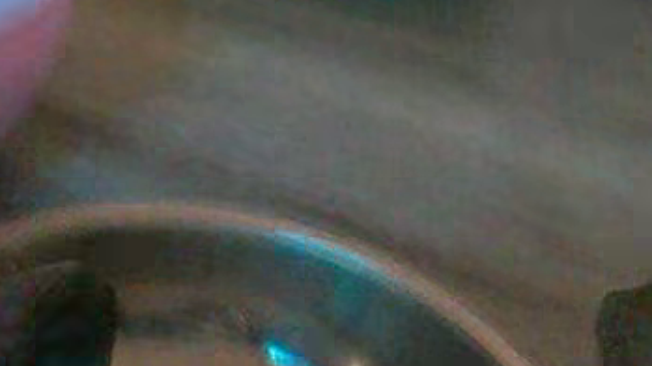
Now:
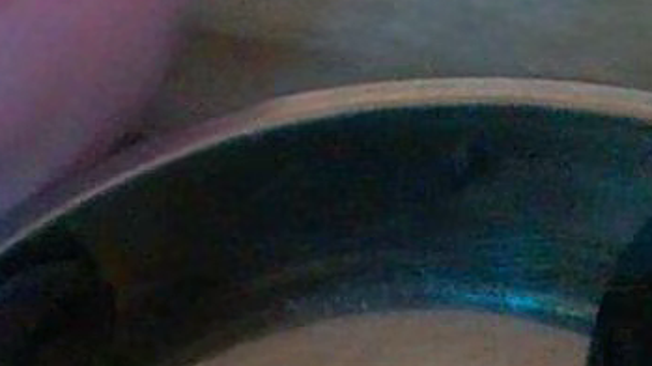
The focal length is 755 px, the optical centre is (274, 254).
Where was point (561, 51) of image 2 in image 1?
[265, 158]
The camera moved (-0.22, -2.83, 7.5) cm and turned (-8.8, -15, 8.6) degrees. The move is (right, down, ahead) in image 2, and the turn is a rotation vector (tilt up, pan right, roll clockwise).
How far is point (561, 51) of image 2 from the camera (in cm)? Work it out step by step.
In image 1: (265, 158)
Lens distortion: small
Without the rotation = (265, 158) rotated by (8.8, 15, -8.6) degrees = (445, 19)
Parallax in x = 445 - 561 = -116 px
Pixels from centre = 445 - 274 = 171 px
Depth = (focal length * move right - pixels from centre * move ahead) / parallax = (755 * (-0.22) - 171 * 7.5) / (-116) = (-166.1 - 1282.5) / (-116) = -1448.6 / (-116) = 12.5 cm
